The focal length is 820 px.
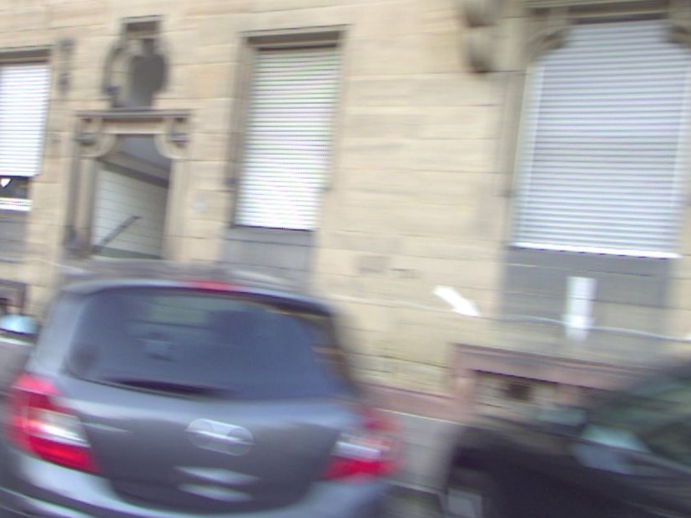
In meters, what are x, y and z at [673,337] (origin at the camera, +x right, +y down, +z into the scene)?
(2.78, 0.67, 7.80)

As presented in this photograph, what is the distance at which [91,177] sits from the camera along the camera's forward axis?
1045cm

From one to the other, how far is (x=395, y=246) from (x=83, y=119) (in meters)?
4.56

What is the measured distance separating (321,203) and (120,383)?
630cm

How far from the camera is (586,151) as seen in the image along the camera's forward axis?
8.46 m

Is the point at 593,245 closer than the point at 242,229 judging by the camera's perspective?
Yes

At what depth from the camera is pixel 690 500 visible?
296 cm

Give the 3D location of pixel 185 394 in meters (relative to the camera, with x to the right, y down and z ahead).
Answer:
(-0.58, 0.47, 2.92)

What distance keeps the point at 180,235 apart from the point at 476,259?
3.44 m

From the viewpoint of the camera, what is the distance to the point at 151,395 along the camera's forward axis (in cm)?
292

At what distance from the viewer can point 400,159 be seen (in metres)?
8.81

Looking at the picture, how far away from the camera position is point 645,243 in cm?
820

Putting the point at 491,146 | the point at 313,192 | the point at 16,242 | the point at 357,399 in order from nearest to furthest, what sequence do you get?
the point at 357,399, the point at 491,146, the point at 313,192, the point at 16,242

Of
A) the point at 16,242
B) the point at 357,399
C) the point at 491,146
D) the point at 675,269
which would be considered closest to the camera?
the point at 357,399

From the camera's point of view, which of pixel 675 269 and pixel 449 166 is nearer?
pixel 675 269

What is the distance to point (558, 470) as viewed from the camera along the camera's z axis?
143 inches

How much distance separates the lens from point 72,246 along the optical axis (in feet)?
33.8

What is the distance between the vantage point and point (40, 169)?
416 inches

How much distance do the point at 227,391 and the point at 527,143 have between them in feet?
20.5

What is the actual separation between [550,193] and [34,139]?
674cm

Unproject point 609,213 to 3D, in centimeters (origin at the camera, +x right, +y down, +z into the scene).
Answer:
(239, -39, 834)

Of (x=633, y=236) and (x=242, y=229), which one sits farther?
(x=242, y=229)

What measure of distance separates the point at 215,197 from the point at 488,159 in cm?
303
